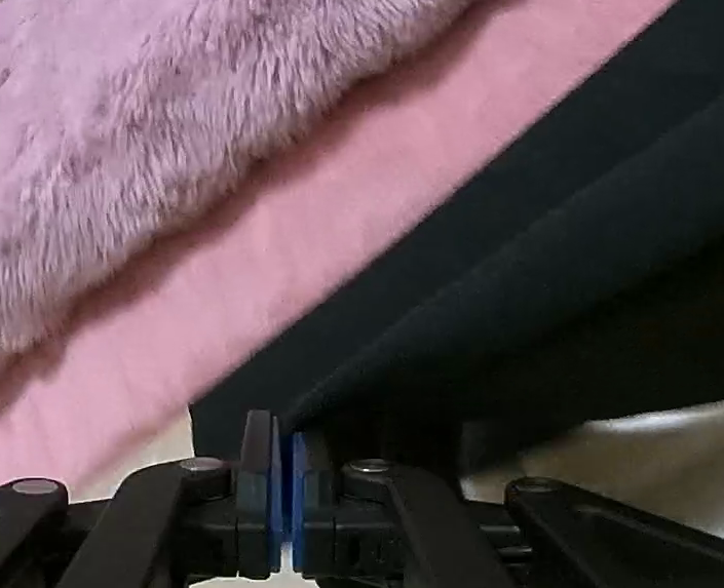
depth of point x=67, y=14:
0.641 m
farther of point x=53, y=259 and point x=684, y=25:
Point x=53, y=259
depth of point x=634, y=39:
0.327 m
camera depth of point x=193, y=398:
0.420 m
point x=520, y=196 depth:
0.335 m
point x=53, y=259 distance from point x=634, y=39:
0.333 m
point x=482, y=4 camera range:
0.375 m
